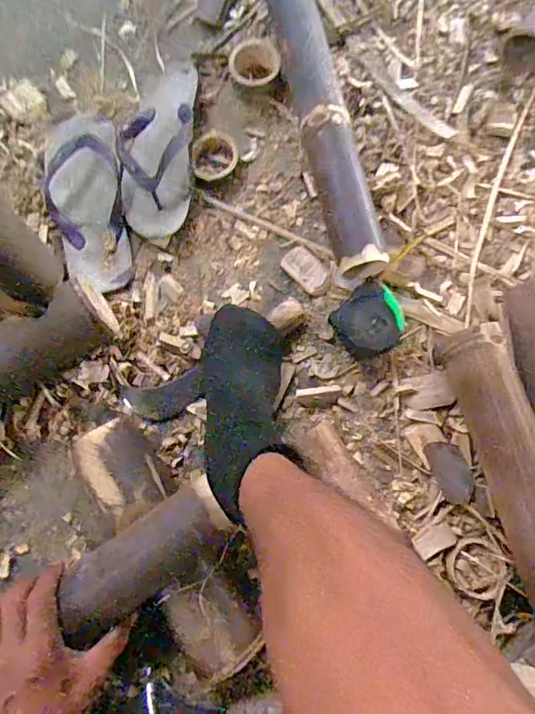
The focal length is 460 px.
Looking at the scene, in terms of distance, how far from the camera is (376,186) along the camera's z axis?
58.9cm

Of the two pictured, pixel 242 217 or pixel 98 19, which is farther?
pixel 98 19

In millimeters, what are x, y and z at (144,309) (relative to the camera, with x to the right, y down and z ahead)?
(-154, -59, 574)

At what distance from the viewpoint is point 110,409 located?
1.831 ft

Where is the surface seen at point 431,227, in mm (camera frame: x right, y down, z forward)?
(209, -165, 586)

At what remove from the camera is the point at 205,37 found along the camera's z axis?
64.4 centimetres

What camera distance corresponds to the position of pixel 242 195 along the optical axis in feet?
1.976

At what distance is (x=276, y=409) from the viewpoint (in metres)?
0.548

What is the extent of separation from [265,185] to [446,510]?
45.7cm

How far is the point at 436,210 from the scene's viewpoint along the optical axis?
1.932 feet

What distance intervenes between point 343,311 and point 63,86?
1.633 feet

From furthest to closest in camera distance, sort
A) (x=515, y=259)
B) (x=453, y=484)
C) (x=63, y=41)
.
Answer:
(x=63, y=41) > (x=515, y=259) > (x=453, y=484)

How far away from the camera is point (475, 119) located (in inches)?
24.18

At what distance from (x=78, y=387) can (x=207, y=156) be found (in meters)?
0.336

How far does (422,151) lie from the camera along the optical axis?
59.7 cm

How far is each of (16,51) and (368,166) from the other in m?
0.518

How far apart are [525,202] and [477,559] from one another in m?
0.445

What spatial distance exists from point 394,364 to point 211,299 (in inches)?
9.46

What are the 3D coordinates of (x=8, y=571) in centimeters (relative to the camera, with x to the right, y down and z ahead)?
(-29.8, 24.8, 53.1)

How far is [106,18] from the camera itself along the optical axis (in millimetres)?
655

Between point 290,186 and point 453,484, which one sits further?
point 290,186

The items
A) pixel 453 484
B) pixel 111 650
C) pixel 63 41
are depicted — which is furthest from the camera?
pixel 63 41

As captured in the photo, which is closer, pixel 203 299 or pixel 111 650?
pixel 111 650
